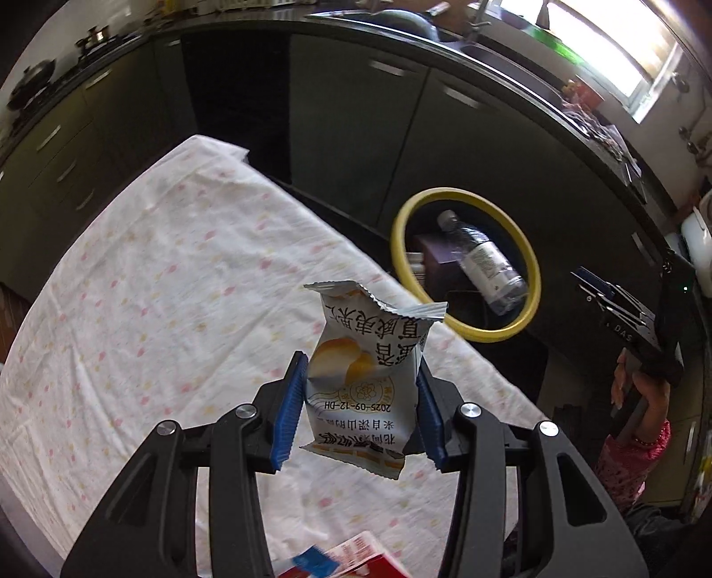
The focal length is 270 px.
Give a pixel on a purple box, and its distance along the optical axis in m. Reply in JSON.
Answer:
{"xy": [438, 262], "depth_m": 0.384}

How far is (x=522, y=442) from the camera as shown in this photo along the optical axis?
0.209 ft

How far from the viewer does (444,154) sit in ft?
2.027

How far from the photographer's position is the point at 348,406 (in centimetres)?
9.5

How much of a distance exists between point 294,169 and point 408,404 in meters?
1.071

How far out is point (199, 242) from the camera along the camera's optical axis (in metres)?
0.237

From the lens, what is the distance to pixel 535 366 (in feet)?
3.230

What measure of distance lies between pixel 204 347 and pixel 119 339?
0.322ft

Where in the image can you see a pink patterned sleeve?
(627, 463)

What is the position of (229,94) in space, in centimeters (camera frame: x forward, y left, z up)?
(76.7, 47.6, 76.1)

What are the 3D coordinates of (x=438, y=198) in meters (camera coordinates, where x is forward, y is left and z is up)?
(0.382, -0.129, 0.142)

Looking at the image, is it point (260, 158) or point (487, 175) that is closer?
point (487, 175)

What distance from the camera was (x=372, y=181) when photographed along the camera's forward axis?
2.767ft

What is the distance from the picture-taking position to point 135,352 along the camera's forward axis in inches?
7.35

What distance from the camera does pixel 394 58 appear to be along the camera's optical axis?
0.456 meters

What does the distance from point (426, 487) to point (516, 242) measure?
0.372 metres

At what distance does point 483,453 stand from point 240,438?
65 mm

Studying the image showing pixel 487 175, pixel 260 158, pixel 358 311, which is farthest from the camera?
pixel 260 158

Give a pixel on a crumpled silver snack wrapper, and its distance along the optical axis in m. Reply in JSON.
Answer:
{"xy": [369, 356], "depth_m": 0.100}

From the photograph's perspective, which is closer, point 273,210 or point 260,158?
point 273,210
